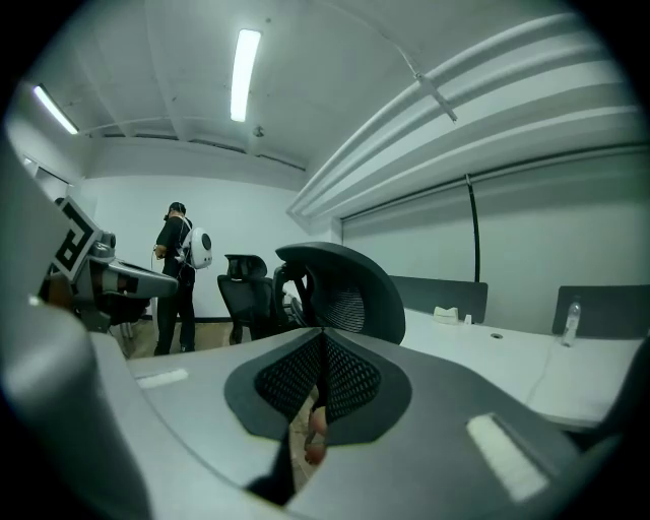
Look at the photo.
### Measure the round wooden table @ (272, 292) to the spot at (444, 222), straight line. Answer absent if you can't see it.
absent

### Need to know the nearer one: the spot at (307, 116) or the office chair @ (340, 285). Answer absent if you can't see it.
The office chair @ (340, 285)

### What is the distance between the camera and the spot at (231, 248)?
7 ft

